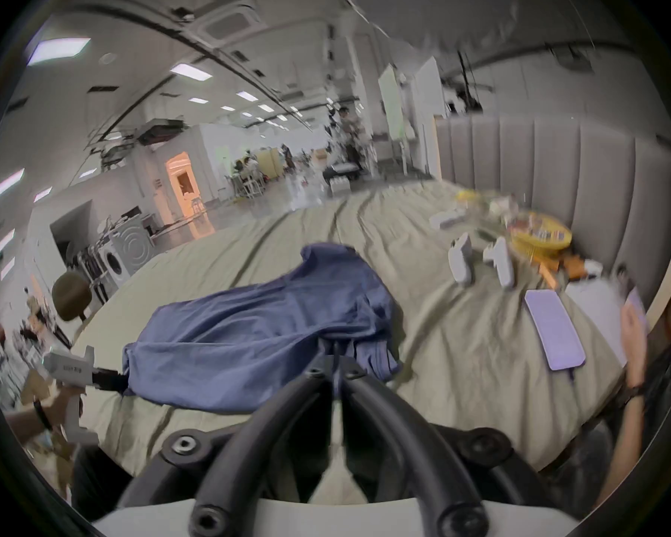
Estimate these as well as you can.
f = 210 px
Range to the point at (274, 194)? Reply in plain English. It's 4.8 meters away.
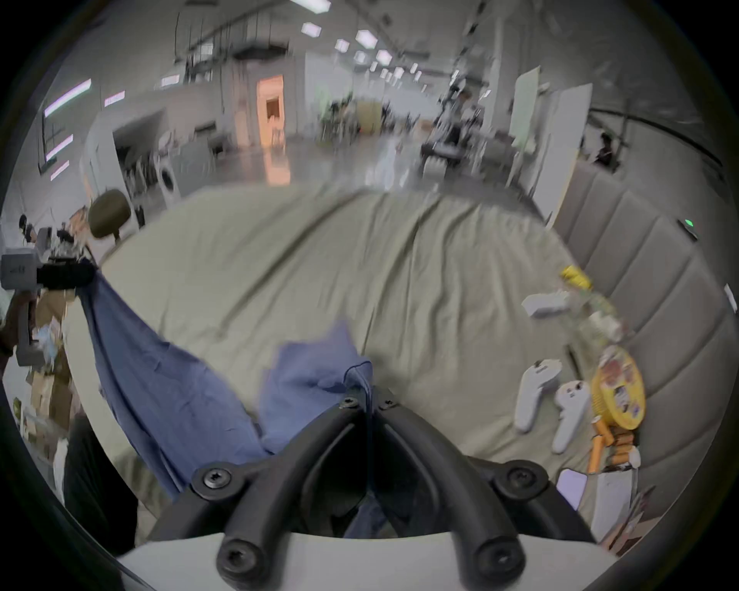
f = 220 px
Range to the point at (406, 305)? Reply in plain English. It's 0.4 meters away.
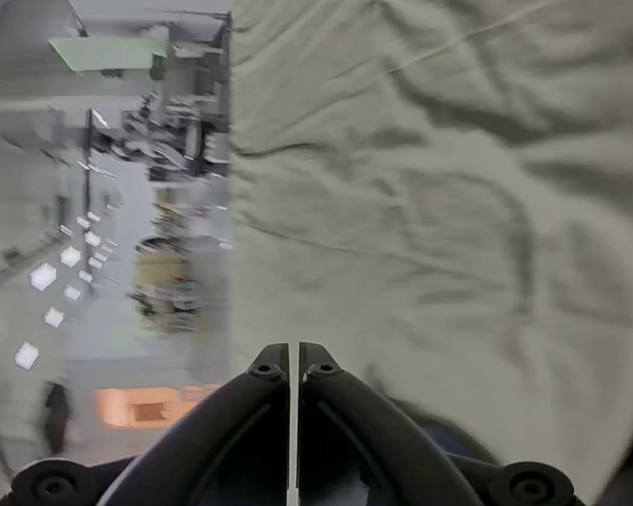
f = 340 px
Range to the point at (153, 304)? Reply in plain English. It's 6.0 meters away.
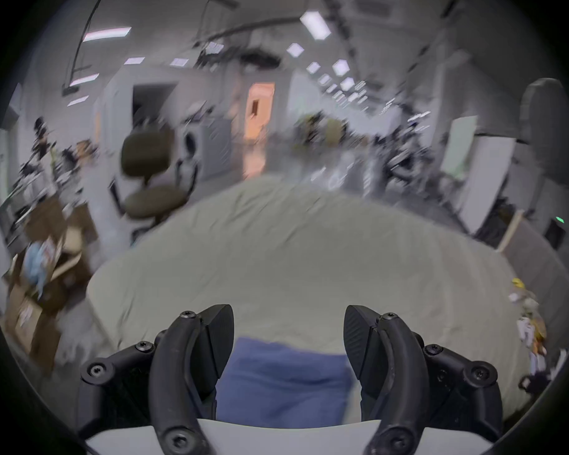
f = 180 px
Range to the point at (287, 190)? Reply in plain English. It's 0.9 meters away.
